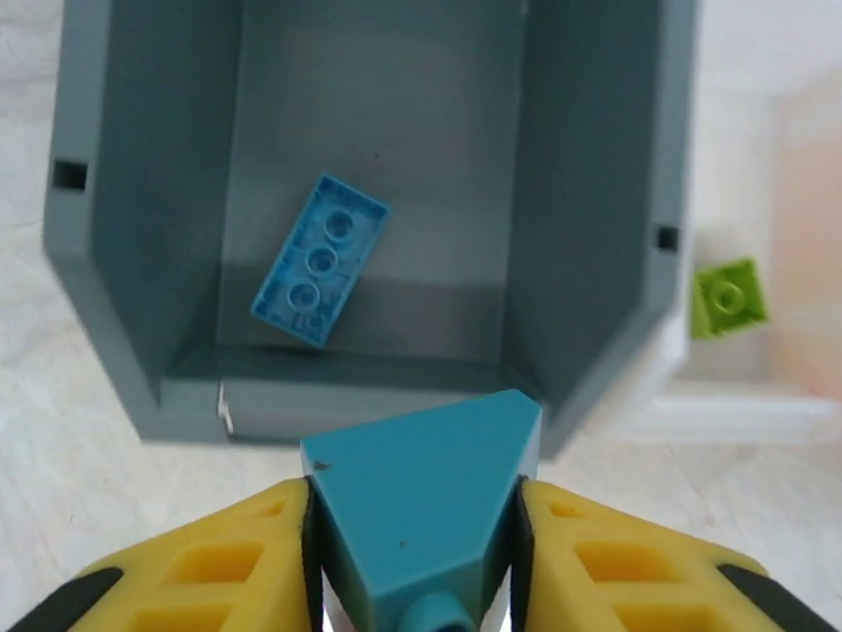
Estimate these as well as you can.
Question: Wider than 0.52 in? I mean the blue lego at [305, 290]. Answer yes or no.
Answer: Yes.

